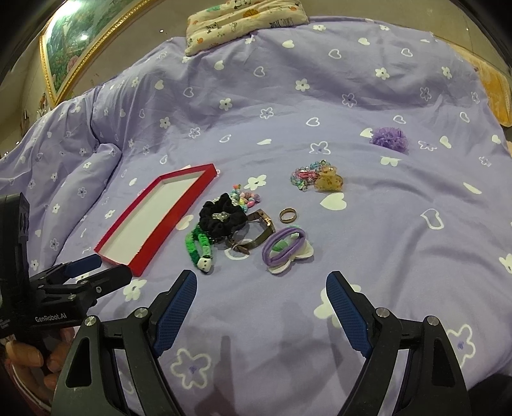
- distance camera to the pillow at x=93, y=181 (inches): 24
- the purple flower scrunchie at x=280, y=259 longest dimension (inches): 2
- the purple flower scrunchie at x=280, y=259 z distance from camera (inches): 8
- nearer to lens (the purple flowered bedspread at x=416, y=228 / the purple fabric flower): purple flowered bedspread
